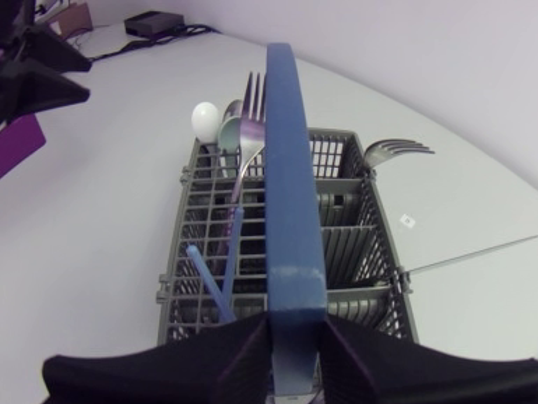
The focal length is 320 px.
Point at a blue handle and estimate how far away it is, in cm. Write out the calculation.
Position in the image: (291, 210)
Edge pixels: (265, 220), (318, 218)
Size in the image = √((318 − 265)² + (220 − 218)²) = 53 px
Real size ≈ 1.8 cm
Distance from the camera = focal length × real size ÷ size in the image = 320 × 1.8 ÷ 53 = 10.9 cm
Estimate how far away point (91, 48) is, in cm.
77.6
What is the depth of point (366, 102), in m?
0.552
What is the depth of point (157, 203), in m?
0.375
